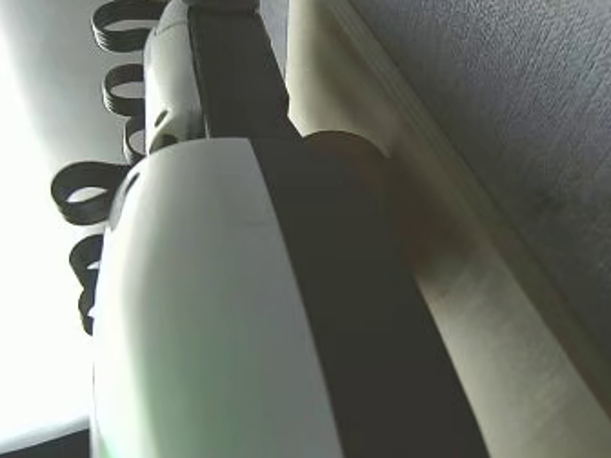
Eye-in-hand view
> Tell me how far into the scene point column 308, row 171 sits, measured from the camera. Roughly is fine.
8 centimeters or so.
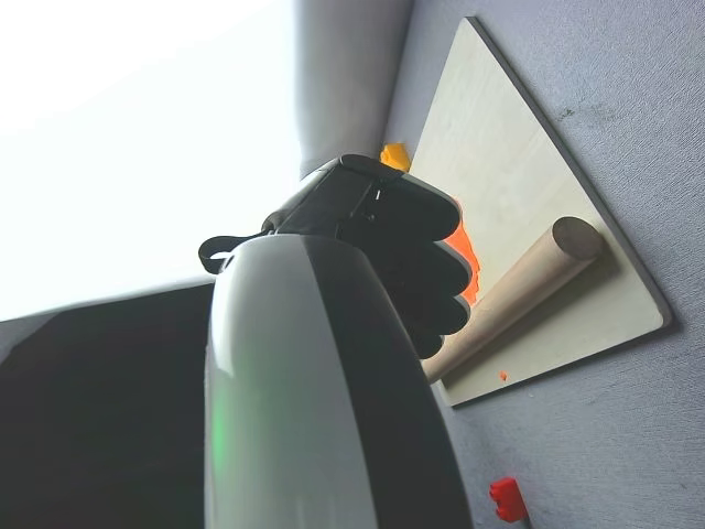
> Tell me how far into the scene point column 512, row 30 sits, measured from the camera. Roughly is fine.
20 centimeters or so.
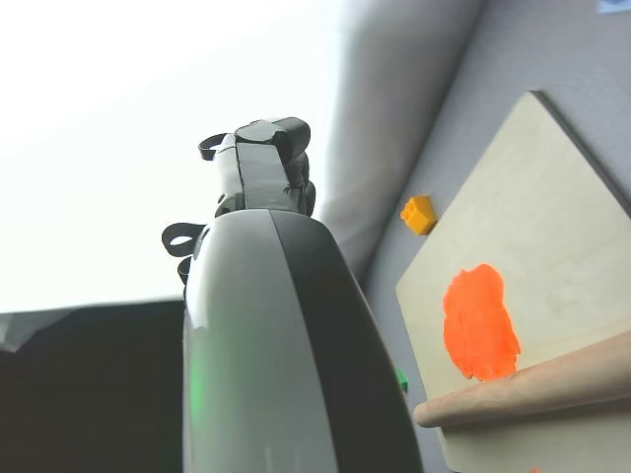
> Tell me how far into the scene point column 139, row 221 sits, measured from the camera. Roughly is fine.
39 centimeters or so.
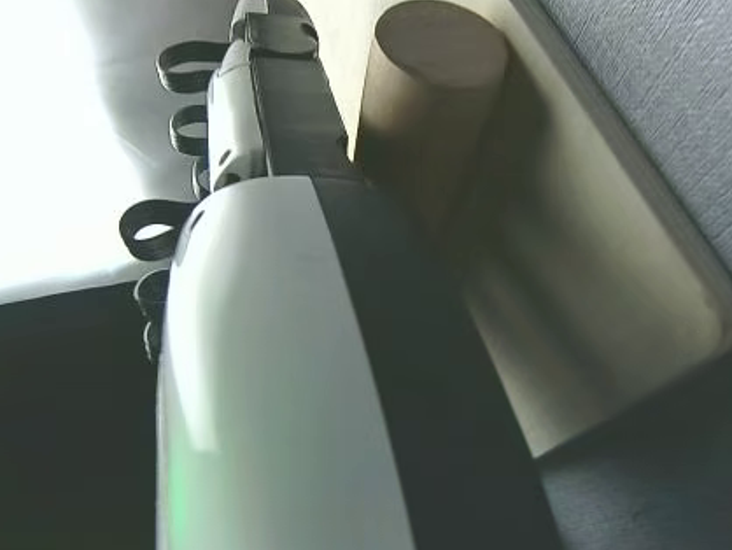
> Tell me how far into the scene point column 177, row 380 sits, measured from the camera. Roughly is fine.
7 centimeters or so.
